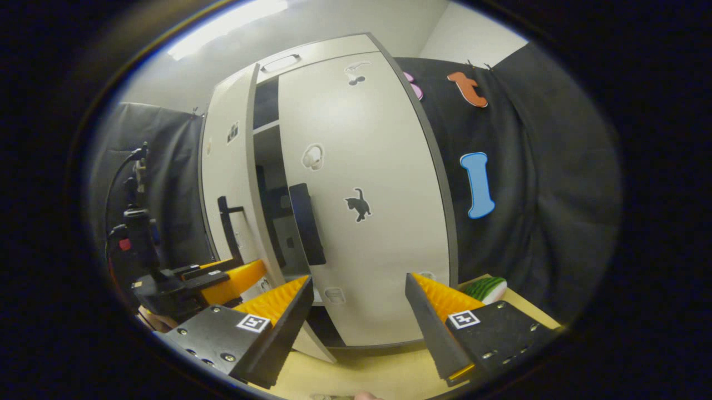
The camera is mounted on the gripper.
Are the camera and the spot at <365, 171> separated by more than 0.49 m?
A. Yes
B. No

B

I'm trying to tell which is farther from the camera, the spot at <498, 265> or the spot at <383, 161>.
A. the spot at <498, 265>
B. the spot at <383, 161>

A

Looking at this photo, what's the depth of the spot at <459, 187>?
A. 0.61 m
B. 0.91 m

A

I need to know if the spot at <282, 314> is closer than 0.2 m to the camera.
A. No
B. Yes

B

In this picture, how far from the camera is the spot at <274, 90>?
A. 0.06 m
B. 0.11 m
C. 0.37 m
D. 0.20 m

C

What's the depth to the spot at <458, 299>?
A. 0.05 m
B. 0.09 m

B

